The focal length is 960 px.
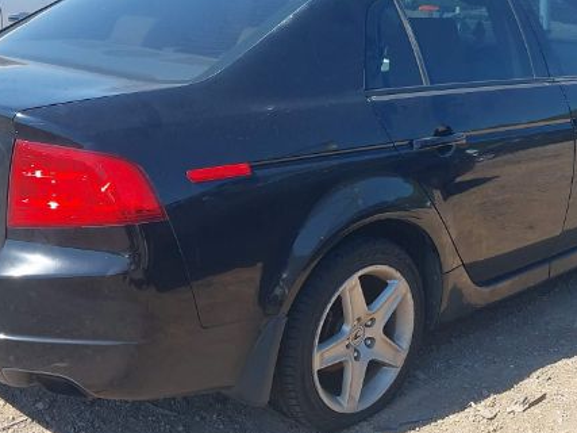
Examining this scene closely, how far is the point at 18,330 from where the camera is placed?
275 centimetres

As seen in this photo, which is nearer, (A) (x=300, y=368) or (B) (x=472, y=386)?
(A) (x=300, y=368)

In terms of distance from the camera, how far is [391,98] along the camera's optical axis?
11.1 feet

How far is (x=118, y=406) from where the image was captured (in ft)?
11.6

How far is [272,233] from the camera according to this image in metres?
2.94

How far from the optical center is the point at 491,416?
3.55 meters

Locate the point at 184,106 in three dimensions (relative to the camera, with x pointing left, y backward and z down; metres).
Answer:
(0.31, -2.84, -0.33)

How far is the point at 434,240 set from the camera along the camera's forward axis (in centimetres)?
353

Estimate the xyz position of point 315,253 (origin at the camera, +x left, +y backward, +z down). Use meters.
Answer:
(-0.09, -3.04, 0.12)

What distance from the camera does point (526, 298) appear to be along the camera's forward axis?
465 centimetres

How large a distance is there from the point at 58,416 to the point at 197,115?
132 cm

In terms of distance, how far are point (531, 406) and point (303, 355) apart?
1.04 meters

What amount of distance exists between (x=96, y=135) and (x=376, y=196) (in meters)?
1.01

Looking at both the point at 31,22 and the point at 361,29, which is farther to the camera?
the point at 31,22

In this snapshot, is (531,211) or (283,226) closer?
(283,226)

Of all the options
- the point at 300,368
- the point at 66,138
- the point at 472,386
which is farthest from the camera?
the point at 472,386

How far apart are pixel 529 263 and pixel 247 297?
5.36ft

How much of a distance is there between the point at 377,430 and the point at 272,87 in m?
1.30

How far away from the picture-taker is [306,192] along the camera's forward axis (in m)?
3.02

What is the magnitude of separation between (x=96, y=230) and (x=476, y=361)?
1.95 metres

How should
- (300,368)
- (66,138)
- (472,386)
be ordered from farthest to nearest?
(472,386) → (300,368) → (66,138)

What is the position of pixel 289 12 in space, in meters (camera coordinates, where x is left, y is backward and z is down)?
(0.00, -3.30, -0.70)

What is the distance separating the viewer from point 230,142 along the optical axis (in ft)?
9.39
